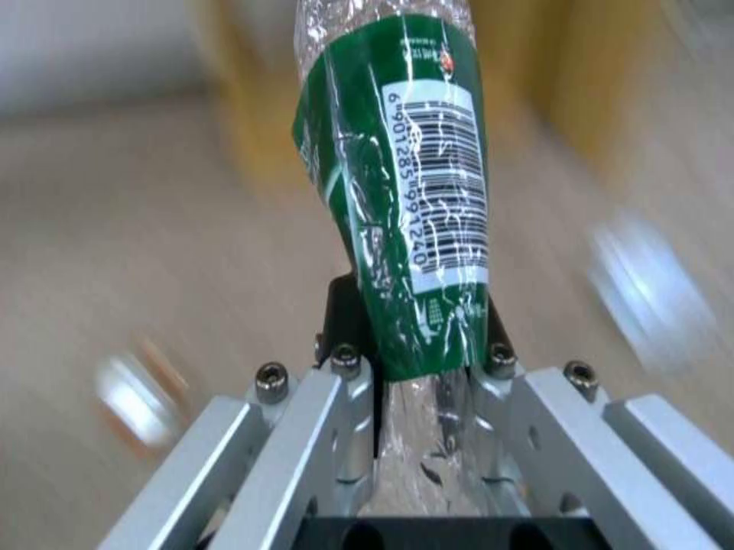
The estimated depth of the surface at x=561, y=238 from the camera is 60 centimetres.
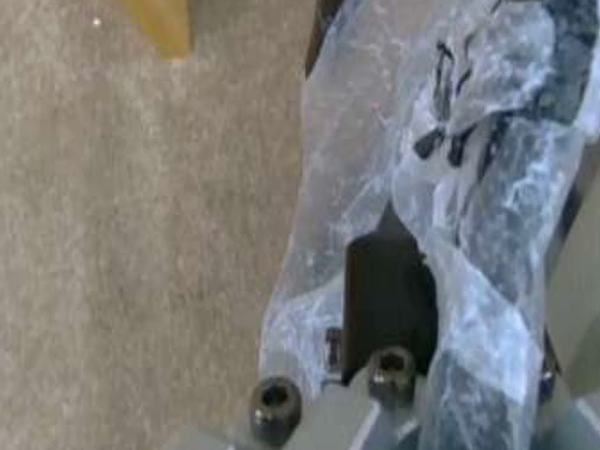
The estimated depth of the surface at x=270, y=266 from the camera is 47 centimetres.
